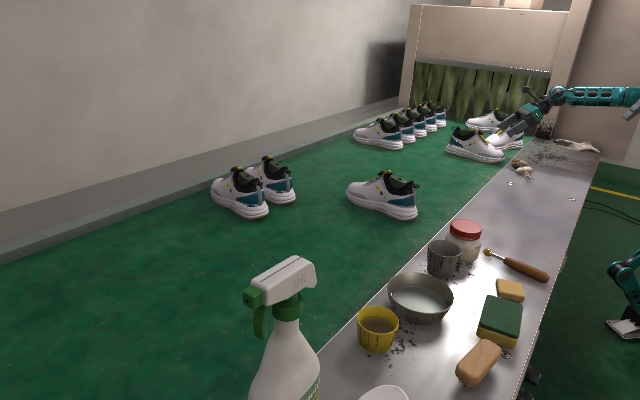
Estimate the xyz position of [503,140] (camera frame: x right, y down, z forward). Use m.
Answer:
(0.757, -0.245, 1.697)

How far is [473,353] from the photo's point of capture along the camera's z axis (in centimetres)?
64.3

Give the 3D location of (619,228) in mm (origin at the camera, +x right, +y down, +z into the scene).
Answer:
(2037, 194, 2798)

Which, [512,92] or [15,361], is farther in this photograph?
[512,92]

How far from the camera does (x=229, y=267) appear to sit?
88.3 cm

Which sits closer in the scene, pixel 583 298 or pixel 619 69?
pixel 619 69

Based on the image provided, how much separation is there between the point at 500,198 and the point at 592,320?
1129 mm

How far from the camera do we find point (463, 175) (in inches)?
57.09

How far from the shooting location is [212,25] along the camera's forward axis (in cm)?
146.7

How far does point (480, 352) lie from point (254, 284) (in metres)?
0.431

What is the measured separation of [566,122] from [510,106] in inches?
9.85

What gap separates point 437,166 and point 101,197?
111.2cm

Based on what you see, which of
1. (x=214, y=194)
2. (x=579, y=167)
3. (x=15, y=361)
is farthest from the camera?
(x=579, y=167)

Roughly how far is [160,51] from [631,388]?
83.25 inches

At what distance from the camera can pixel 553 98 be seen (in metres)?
1.507

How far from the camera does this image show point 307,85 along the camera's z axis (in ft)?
6.576

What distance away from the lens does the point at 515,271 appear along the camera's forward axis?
36.02 inches

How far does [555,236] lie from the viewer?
1.070m

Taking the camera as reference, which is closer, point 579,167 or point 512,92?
point 579,167

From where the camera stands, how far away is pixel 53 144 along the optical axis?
3.803 ft

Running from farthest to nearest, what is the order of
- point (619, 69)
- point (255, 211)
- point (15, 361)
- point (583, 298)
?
1. point (583, 298)
2. point (619, 69)
3. point (255, 211)
4. point (15, 361)

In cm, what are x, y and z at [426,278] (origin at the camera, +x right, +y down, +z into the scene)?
(21.4, 15.8, 82.7)

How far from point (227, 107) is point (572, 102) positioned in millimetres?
1297
